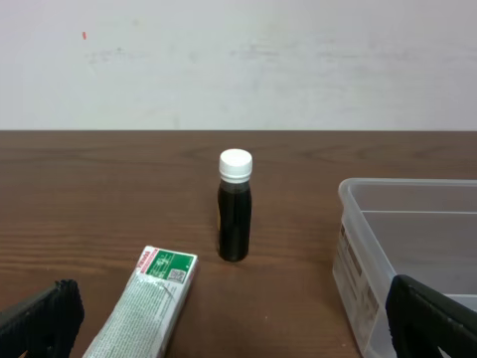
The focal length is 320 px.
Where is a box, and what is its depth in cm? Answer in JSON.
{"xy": [132, 337], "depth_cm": 23.1}
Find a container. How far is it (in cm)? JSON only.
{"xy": [446, 232], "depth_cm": 30.2}
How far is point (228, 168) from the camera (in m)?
0.287
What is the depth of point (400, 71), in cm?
56.8
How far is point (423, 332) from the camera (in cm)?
7.8
